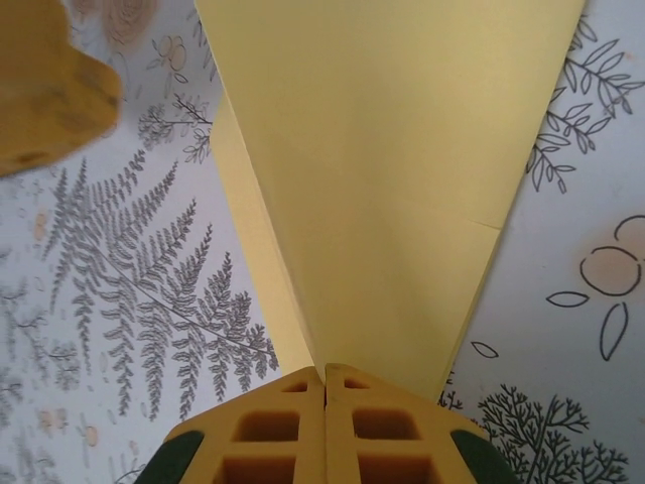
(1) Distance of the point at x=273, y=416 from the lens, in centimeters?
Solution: ~7.2 centimeters
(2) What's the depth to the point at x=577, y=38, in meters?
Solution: ~0.079 meters
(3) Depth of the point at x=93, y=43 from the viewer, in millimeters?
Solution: ~183 millimeters
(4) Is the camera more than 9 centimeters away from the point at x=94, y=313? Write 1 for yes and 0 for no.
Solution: 1
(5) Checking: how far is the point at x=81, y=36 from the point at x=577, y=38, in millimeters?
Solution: ~210 millimeters
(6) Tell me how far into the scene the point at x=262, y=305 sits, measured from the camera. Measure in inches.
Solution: ~4.7 inches
